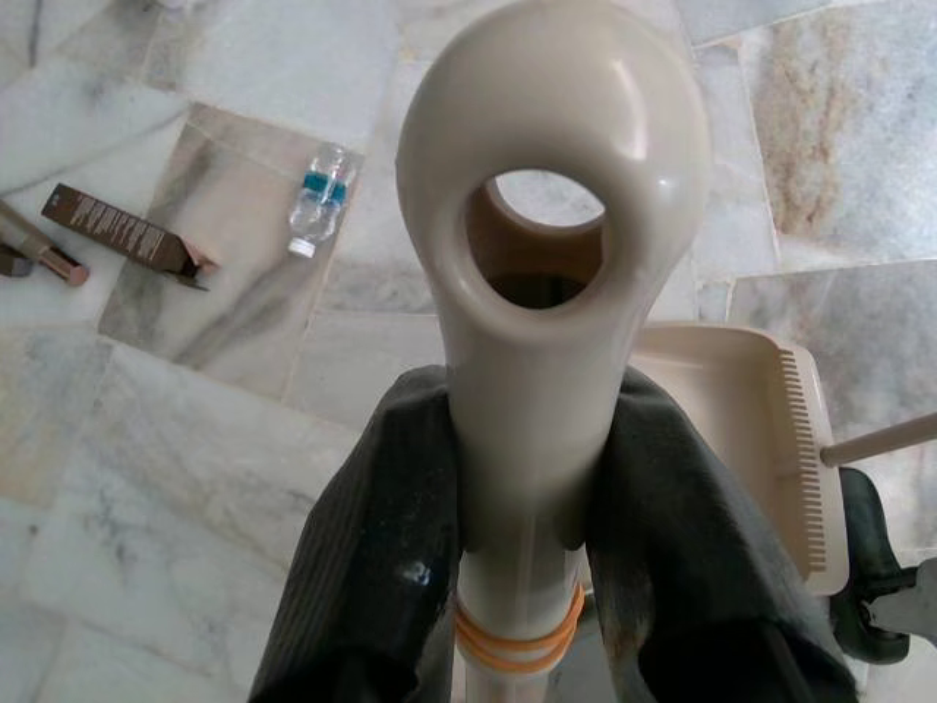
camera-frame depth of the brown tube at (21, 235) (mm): 702
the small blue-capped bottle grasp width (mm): 50
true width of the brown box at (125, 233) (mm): 42
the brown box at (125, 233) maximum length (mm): 198
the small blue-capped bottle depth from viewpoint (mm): 674
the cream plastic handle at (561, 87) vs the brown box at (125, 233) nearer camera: cream plastic handle
